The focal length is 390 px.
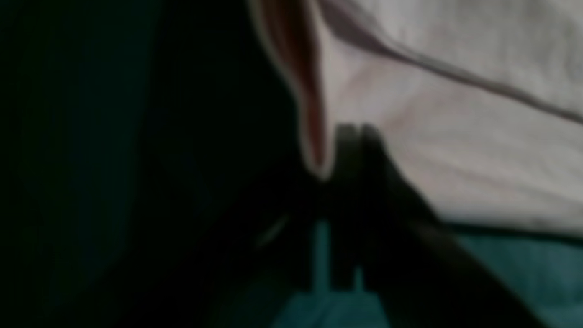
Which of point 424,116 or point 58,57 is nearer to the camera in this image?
point 58,57

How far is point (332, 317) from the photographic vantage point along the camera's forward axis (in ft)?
0.45

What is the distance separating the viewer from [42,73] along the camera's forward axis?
0.10m

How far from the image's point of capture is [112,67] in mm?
108

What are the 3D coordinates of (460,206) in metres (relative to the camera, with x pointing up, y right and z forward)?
(-0.018, 0.070, 0.155)

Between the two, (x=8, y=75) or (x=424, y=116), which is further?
(x=424, y=116)

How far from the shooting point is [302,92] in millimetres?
121

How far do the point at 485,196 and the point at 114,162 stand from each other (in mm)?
141

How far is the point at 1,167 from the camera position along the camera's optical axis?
3.94 inches

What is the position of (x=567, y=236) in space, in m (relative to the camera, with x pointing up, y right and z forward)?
(-0.038, 0.146, 0.188)

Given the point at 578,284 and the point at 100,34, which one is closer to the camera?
the point at 100,34

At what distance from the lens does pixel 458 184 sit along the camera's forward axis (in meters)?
0.15

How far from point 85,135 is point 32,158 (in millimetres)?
13

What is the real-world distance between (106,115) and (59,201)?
0.080 ft

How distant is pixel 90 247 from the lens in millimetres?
107

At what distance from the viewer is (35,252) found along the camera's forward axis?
103 mm

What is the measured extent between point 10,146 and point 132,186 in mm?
28
